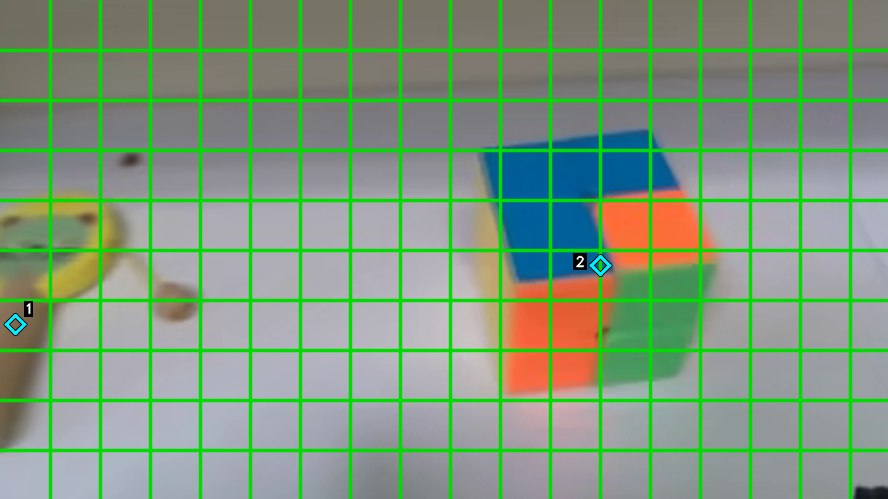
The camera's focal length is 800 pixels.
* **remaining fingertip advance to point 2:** 10 cm.
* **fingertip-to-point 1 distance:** 19 cm.
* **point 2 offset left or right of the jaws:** Right by 5 cm.
